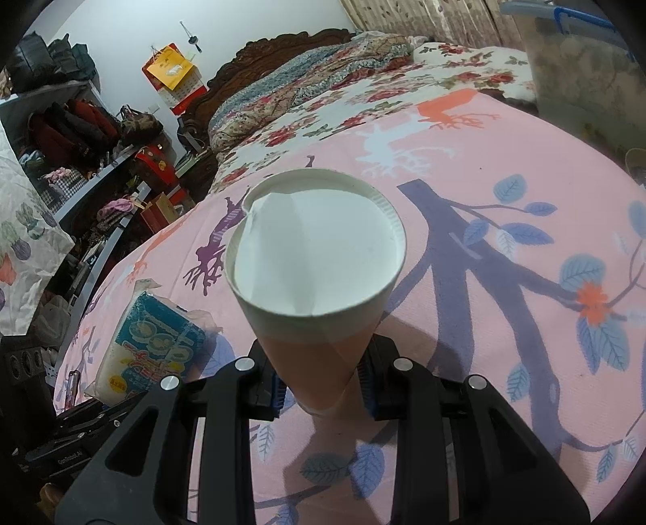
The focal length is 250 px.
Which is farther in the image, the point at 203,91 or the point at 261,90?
the point at 203,91

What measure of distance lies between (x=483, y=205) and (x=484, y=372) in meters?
0.12

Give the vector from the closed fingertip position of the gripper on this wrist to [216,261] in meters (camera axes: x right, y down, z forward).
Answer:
(-0.121, -0.036, 0.136)

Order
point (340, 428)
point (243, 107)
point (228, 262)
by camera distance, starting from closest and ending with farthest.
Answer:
1. point (228, 262)
2. point (340, 428)
3. point (243, 107)

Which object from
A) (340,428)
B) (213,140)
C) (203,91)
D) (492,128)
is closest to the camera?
(340,428)

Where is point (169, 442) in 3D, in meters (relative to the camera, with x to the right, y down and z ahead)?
(-0.040, 0.048, 0.043)

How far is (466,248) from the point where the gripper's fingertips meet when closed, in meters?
0.10

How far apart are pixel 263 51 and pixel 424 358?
241.2 cm

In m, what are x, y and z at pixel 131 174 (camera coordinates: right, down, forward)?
(-1.616, -0.728, 1.559)

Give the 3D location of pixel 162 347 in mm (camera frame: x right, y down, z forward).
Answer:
(-115, 63, 143)

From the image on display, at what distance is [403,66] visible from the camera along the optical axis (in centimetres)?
98.8

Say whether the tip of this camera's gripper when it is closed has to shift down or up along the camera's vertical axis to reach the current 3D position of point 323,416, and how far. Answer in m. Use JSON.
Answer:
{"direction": "down", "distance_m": 0.045}

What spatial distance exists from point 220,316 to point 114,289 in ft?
1.52

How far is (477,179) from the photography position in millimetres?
174

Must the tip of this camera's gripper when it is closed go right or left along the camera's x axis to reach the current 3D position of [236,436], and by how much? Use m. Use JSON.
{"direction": "left", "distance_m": 0.023}

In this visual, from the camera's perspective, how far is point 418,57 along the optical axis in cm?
94.6

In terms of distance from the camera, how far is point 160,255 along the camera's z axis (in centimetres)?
39.0

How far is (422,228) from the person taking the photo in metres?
0.17

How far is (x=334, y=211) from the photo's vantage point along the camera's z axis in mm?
67

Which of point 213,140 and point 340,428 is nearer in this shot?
point 340,428

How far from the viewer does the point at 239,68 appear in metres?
1.60

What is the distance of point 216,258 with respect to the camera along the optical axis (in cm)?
26.8

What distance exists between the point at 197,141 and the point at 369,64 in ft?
5.28

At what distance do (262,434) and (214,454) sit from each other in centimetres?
9.2

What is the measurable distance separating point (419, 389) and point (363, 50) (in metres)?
1.66

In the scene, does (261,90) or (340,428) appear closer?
(340,428)

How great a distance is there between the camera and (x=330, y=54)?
4.645ft
